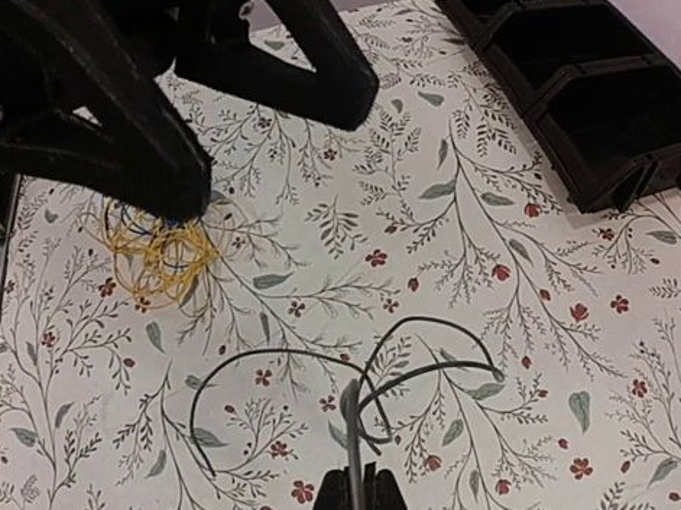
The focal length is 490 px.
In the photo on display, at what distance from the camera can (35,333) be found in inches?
16.00

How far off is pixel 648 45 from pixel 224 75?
0.502 metres

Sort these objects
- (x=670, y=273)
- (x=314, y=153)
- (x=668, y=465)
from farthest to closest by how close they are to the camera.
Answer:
(x=314, y=153), (x=670, y=273), (x=668, y=465)

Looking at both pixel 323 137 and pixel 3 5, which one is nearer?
pixel 3 5

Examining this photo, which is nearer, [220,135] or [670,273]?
[670,273]

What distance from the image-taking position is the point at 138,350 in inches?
15.34

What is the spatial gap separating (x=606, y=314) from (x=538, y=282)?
65 millimetres

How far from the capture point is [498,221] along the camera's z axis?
1.386ft

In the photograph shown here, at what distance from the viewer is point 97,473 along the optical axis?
0.336 meters

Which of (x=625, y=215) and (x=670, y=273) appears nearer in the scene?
(x=670, y=273)

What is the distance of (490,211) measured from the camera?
16.88 inches

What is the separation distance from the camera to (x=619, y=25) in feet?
1.503

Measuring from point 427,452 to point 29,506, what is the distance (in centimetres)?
32.9

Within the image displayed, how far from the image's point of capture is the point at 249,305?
40.3cm

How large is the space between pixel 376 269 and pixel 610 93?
0.987 feet

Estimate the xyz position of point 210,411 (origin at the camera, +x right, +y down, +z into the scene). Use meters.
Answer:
(-0.100, 0.120, 0.358)

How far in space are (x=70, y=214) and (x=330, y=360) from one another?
0.327 meters

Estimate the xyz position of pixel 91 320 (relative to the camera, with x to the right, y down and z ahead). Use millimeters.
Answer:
(-227, 61, 409)

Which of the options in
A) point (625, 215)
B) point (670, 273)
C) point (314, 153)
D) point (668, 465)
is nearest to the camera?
point (668, 465)

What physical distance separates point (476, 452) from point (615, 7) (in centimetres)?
50.8

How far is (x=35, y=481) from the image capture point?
33.2cm

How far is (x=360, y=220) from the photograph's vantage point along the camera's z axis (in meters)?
0.437

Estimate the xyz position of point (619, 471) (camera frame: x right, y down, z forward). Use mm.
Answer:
(203, 162, 299)
